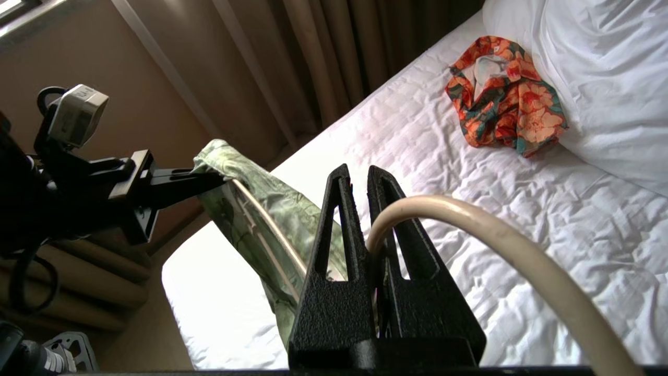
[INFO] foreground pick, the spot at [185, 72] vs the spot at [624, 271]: the spot at [624, 271]
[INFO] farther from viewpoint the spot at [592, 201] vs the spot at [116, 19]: the spot at [116, 19]
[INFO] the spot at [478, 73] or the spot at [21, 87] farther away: the spot at [21, 87]
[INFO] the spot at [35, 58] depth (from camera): 1169mm
